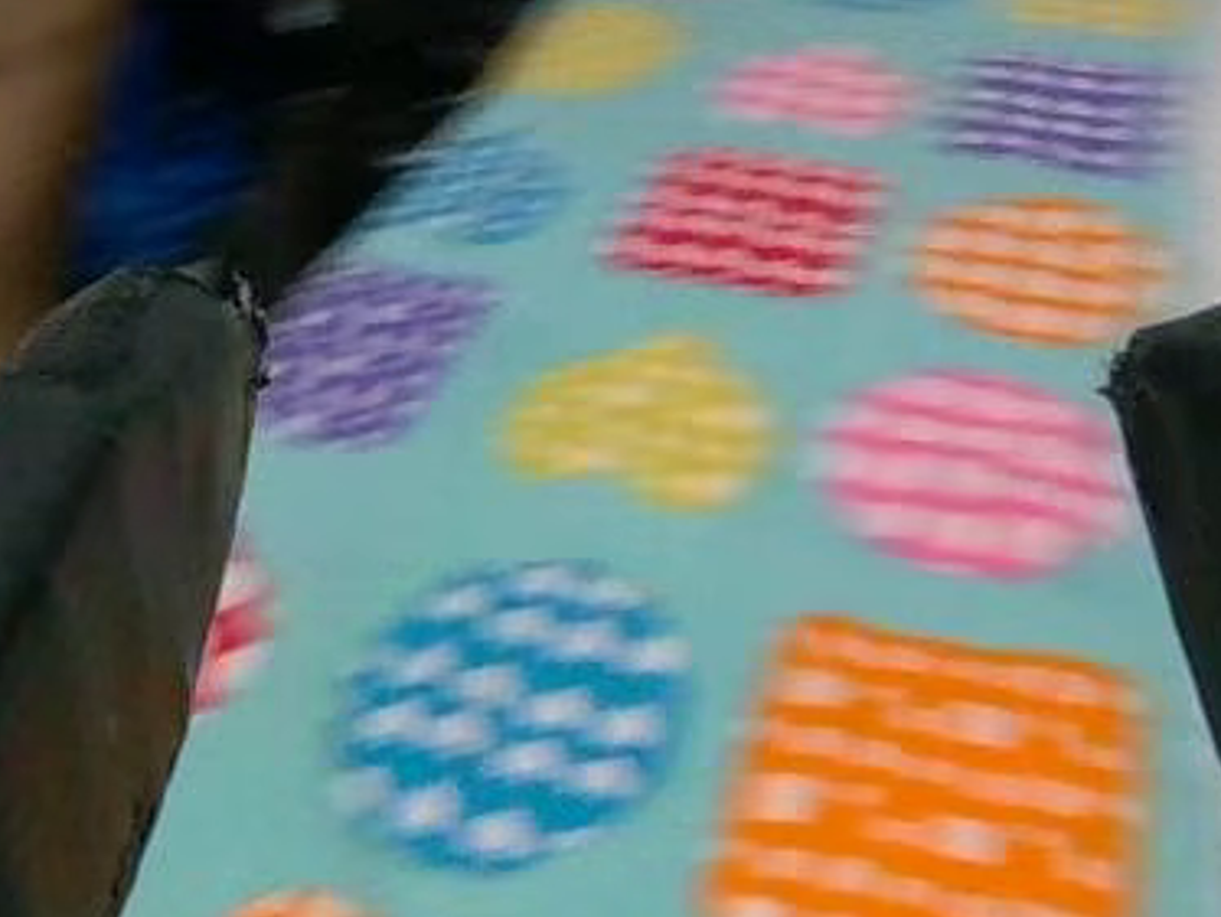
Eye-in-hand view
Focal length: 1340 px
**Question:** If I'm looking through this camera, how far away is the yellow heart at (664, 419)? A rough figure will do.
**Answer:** about 62cm

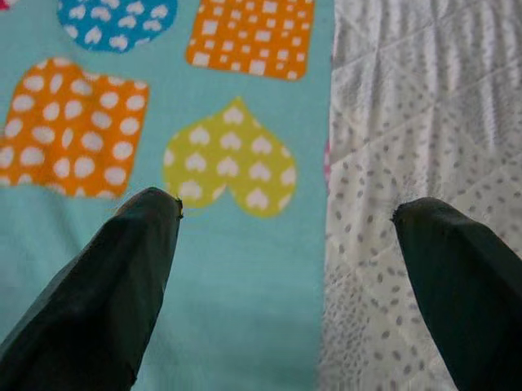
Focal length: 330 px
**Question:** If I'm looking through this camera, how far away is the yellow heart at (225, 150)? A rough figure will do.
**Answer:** about 33cm

